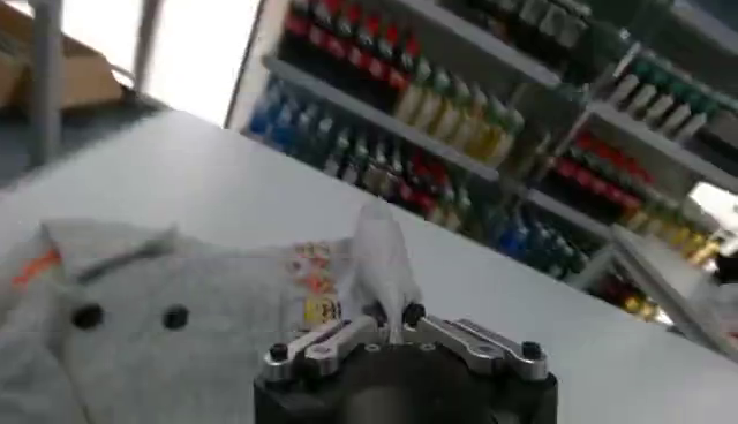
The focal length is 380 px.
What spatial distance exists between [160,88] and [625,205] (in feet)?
7.054

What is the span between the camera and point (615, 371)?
498 millimetres

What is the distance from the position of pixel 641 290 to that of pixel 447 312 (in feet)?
5.211

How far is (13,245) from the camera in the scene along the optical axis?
0.263m

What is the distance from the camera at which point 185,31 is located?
177.3cm

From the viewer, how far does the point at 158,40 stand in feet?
5.899

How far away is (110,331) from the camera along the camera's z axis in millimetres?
231

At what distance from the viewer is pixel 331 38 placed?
3.832 ft

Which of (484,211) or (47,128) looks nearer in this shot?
(47,128)

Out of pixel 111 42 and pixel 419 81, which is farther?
pixel 111 42

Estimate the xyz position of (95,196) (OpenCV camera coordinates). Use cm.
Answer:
(-24.2, -1.8, 33.2)

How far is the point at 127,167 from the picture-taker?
382 mm

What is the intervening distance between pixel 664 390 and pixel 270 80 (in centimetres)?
139.1

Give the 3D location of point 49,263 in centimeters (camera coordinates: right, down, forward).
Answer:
(-21.3, 3.1, 25.0)

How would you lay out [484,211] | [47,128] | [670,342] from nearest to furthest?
[670,342] → [47,128] → [484,211]

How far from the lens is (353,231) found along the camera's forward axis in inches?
18.95

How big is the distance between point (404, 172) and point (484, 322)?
0.978 m
